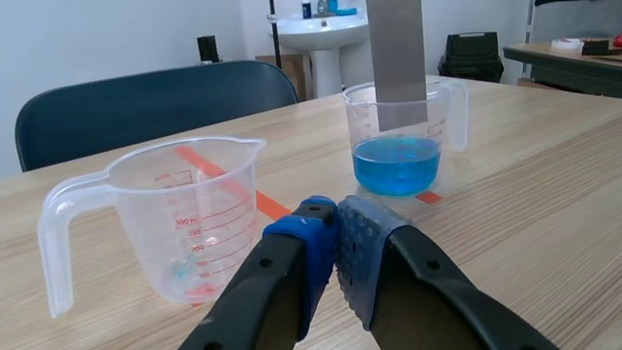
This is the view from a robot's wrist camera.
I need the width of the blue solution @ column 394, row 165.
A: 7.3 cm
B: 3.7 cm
A

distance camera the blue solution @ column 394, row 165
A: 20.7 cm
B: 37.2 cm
B

